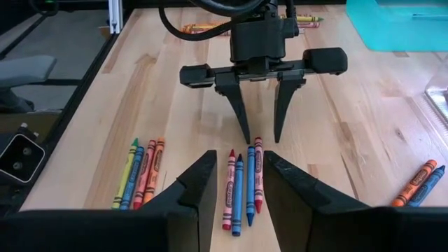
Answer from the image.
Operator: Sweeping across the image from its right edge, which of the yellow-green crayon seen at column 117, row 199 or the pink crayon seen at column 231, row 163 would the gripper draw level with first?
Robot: the pink crayon
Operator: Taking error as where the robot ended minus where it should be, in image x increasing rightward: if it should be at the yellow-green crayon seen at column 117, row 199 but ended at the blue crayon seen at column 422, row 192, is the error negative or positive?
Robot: positive
